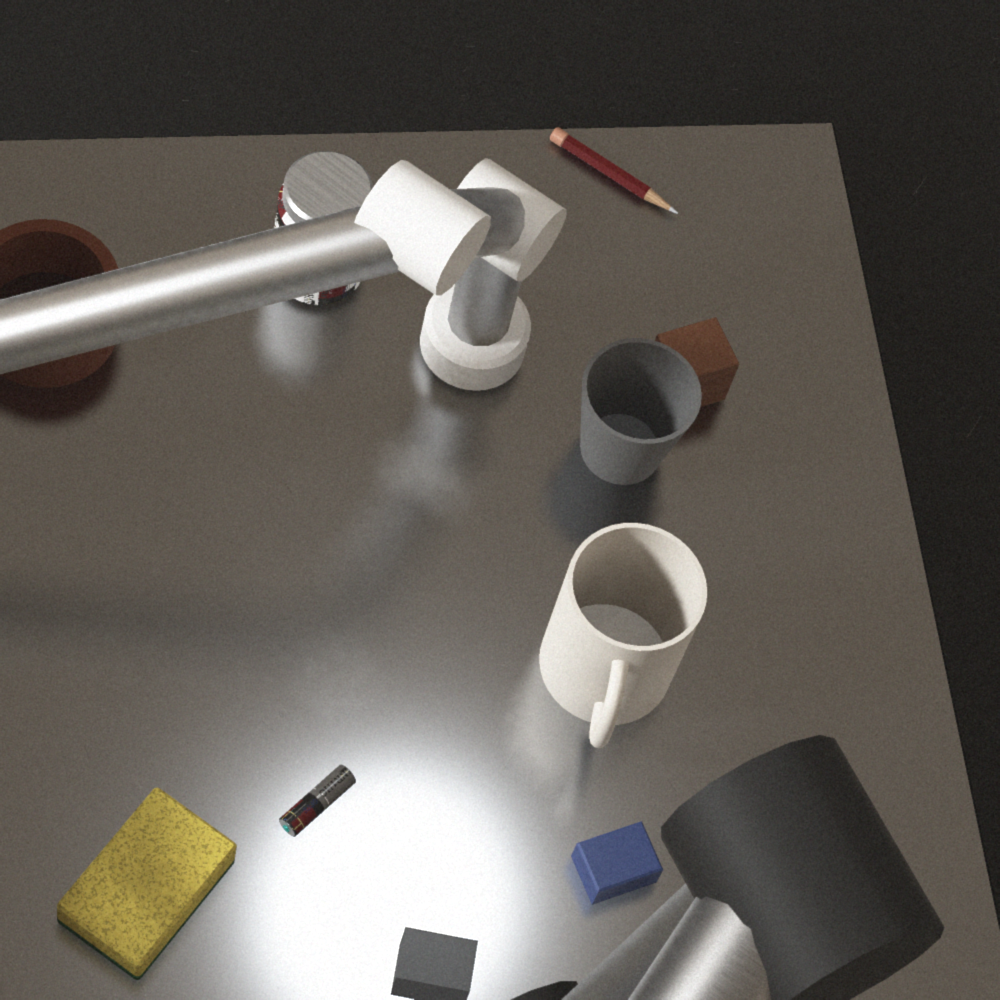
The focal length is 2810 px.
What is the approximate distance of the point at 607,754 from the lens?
168.9cm

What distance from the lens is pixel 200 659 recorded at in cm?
168.1

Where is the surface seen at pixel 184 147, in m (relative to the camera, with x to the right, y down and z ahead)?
(-0.208, -0.232, 1.849)

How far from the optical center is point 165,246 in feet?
5.94

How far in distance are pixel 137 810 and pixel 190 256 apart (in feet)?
1.05

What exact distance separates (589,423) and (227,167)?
31.5 cm

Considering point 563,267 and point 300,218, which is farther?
point 563,267

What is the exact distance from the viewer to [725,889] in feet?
3.93

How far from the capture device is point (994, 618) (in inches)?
98.55

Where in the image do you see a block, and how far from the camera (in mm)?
(616, 862), 1631 mm

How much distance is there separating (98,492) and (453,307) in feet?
0.81

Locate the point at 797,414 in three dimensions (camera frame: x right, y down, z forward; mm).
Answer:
(193, -55, 1818)

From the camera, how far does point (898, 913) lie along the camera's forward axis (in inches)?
46.49

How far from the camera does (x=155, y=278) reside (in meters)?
1.53

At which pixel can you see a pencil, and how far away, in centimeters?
(608, 168), 187.5 centimeters

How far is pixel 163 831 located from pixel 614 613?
12.42 inches

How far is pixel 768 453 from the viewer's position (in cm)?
180.1

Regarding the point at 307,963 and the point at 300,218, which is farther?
the point at 300,218

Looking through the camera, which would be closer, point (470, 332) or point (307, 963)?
point (307, 963)
